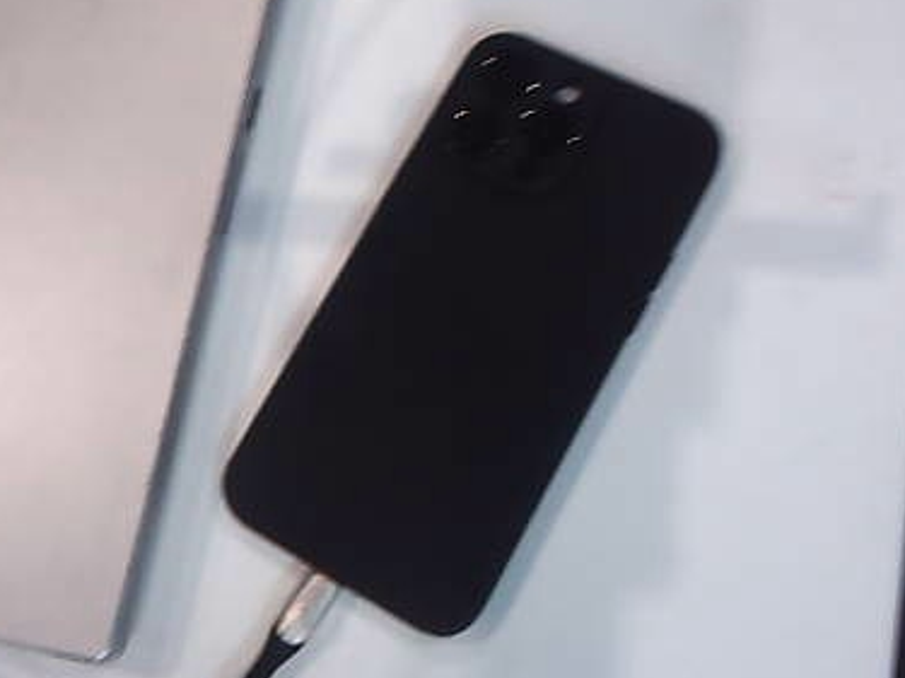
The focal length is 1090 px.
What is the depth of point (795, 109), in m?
0.315
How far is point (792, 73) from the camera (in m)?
0.317
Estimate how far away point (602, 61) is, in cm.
32.7
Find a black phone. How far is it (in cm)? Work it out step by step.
Position in the image: (406, 442)
Edges: (333, 575), (607, 73)
Apparent size = √((607 - 333)² + (575 - 73)²) = 572 px
Real size ≈ 16.1 cm
Distance from the camera = focal length × real size / apparent size = 1090 × 16.1 / 572 = 30.7 cm
